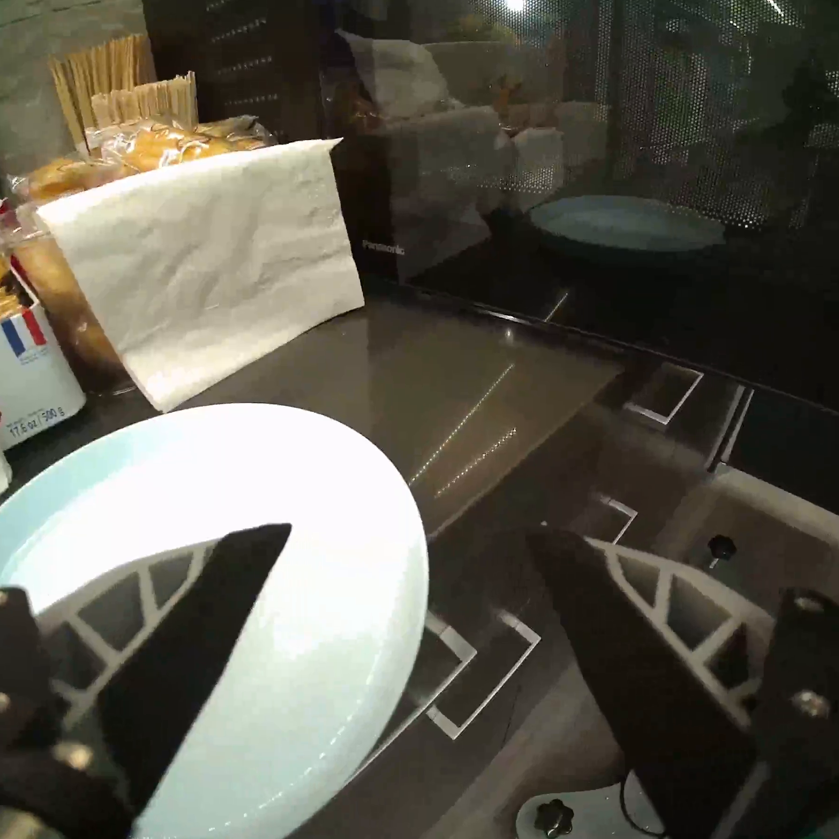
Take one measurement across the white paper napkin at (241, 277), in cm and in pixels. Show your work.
Physical size ~ 12.3 cm
Opposite edges: (180, 164), (279, 346)
Size in the image = sqrt((279 - 180)**2 + (346 - 164)**2) = 207 px
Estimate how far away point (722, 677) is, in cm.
6.0
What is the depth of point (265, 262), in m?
0.28
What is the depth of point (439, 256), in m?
0.31
